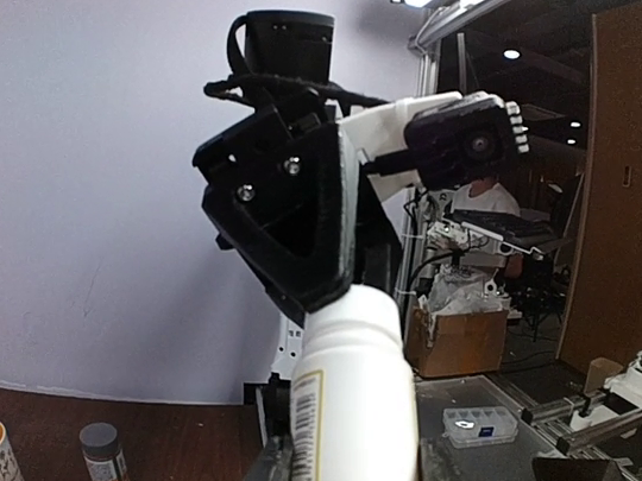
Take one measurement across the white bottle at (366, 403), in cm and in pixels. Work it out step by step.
Actual size ≈ 3.0 cm
Edge pixels: (290, 405), (415, 403)
Size in the image = √((415 − 290)² + (405 − 403)²) = 125 px
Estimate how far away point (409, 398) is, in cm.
9.3
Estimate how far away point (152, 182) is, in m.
0.653
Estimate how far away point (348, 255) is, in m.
0.114
